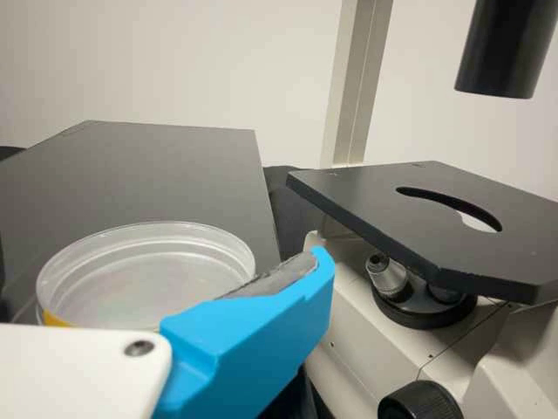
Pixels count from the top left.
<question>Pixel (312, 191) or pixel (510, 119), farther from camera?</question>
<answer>pixel (510, 119)</answer>
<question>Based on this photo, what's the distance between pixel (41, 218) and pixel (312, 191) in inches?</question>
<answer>7.6 inches</answer>
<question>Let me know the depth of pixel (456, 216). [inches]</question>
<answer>10.3 inches</answer>
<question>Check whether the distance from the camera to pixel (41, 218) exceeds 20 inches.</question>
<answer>no</answer>
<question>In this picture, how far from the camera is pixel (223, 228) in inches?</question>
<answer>10.7 inches</answer>
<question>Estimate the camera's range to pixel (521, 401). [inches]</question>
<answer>8.0 inches</answer>
